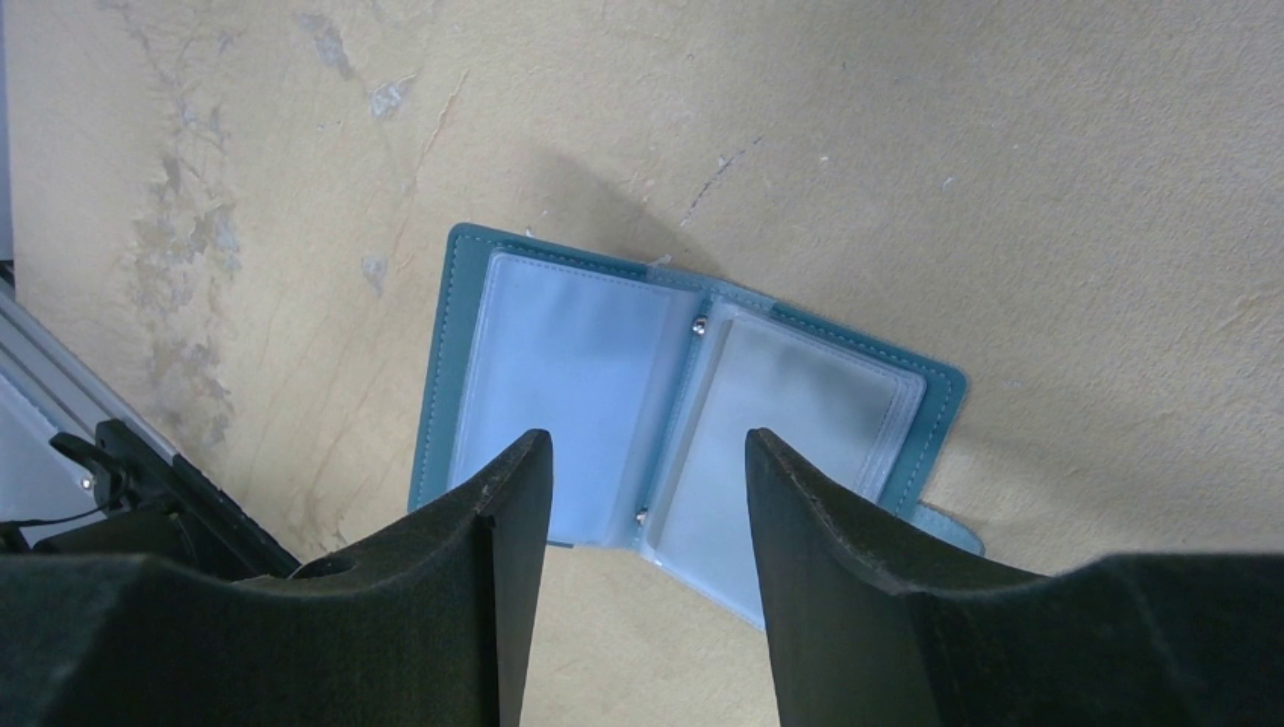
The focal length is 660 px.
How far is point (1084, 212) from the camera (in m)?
0.157
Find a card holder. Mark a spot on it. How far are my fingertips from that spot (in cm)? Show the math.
Where the fingertips would meet: pixel (647, 442), depth ≈ 15.0 cm
Card holder: pixel (635, 356), depth ≈ 20.3 cm
Ahead = object depth - fingertip depth = 20.3 - 15.0 = 5.3 cm
Right of the fingertips ≈ -0.4 cm
Down from the fingertips ≈ -2.1 cm
Straight-line distance = √(ahead² + right² + down²) = √(5.3² + (-0.4)² + (-2.1)²) = 5.7 cm
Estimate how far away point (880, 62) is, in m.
0.172
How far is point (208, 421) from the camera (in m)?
0.371
